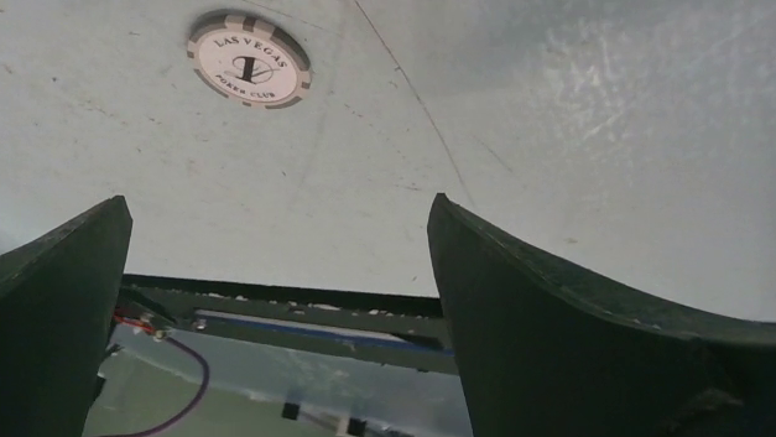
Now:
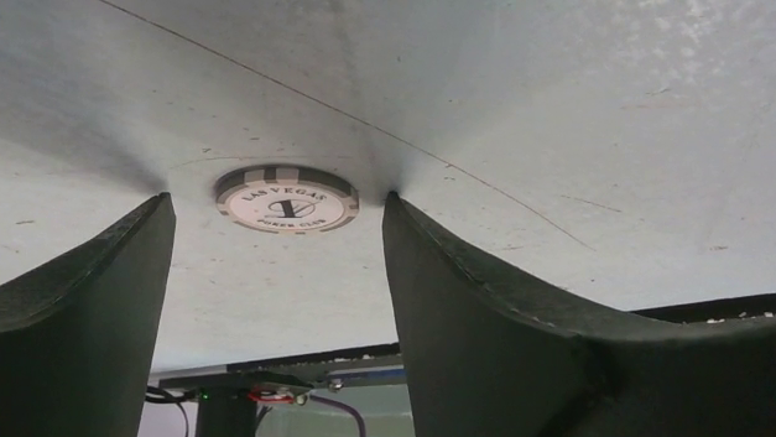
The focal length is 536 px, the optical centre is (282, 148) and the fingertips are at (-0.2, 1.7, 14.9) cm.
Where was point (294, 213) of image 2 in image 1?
[251, 77]
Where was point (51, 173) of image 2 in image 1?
out of view
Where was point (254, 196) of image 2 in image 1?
[226, 42]
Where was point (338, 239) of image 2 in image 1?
[275, 125]
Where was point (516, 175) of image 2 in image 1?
[447, 99]
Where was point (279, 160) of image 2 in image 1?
[262, 11]
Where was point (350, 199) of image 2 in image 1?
[306, 75]
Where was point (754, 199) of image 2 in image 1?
[611, 192]
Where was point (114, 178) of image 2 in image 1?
out of view
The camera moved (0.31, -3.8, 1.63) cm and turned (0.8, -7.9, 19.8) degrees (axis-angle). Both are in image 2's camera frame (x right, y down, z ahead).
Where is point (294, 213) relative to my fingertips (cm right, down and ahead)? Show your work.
Match in image 1: (251, 77)
Lens distortion: small
Without the rotation = (251, 77) rotated by (-0.8, 7.9, -19.8) degrees = (303, 87)
Parallax in y = 87 - 213 = -126 px
Pixels from centre = 87 - 148 = -61 px
Depth = (focal length * move down - pixels from centre * move ahead) / parallax = (536 * (-3.8) - (-61) * 1.63) / (-126) = (-2036.8 - (-99.43)) / (-126) = -1937.37 / (-126) = 15.4 cm
Right of the camera = (x - centre x) * depth / focal length = (294 - 282) * 15.4 / 536 = 0.3 cm
Down from the camera = (y - centre y) * depth / focal length = (213 - 148) * 15.4 / 536 = 1.9 cm
Offset = (right, down, depth) - fingertips = (0.3, 1.9, 15.4) - (-0.2, 1.7, 14.9) = (0.5, 0.2, 0.5) cm
Between the fingers? yes
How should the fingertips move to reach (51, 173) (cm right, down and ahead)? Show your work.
Match in image 1: out of view, so can't triangulate
Depth ≈ 14.6 cm
Right of the camera = (x - centre x) * depth / focal length = (51 - 282) * 14.6 / 536 = -6.3 cm
Down from the camera = (y - centre y) * depth / focal length = (173 - 148) * 14.6 / 536 = 0.7 cm
Offset = (right, down, depth) - fingertips = (-6.3, 0.7, 14.6) - (-0.2, 1.7, 14.9) = (-6.1, -1.0, -0.3) cm
Between the fingers? no
